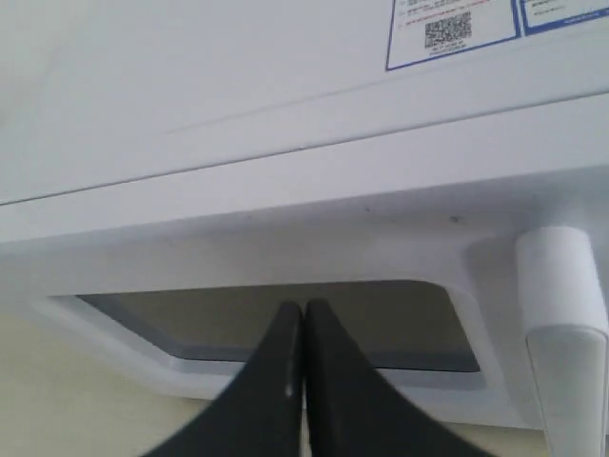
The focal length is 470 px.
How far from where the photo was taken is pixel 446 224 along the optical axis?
0.480ft

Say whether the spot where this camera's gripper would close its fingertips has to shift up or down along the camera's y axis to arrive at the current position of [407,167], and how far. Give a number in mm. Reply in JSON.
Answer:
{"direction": "up", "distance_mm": 45}

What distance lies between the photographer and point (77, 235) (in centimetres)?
21.0

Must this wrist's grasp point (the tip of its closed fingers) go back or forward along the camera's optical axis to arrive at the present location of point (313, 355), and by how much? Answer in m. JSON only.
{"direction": "back", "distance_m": 0.026}

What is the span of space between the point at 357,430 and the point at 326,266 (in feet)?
0.383

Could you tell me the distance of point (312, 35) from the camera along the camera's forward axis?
0.225m

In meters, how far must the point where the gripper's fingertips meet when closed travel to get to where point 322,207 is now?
0.049

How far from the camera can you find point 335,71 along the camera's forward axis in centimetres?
19.7

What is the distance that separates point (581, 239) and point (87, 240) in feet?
0.626

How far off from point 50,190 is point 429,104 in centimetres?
19.2

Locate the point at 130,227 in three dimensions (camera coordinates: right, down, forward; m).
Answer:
(-0.071, 0.008, 0.195)

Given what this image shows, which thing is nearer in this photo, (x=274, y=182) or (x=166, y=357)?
(x=274, y=182)

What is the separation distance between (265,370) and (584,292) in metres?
0.092

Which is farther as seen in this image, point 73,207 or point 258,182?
point 73,207

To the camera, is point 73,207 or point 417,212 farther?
point 73,207

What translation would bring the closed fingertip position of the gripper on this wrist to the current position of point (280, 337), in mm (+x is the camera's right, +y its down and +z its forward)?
(-4, -6, -26)

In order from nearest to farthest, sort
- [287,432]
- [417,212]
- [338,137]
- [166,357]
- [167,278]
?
[287,432] → [417,212] → [338,137] → [167,278] → [166,357]

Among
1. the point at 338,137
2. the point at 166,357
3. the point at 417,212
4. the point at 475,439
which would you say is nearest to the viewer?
the point at 417,212

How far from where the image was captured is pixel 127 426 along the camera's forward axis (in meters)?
0.451

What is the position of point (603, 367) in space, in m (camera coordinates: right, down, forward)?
(0.079, 0.042, 0.124)

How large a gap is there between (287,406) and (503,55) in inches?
5.39

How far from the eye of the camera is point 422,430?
0.209 ft

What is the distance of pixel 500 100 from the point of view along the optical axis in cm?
14.7

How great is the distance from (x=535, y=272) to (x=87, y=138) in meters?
0.234

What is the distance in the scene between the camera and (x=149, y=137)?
9.15 inches

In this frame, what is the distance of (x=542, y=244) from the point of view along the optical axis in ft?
0.445

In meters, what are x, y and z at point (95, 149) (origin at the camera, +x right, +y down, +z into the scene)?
(-0.110, -0.031, 0.250)
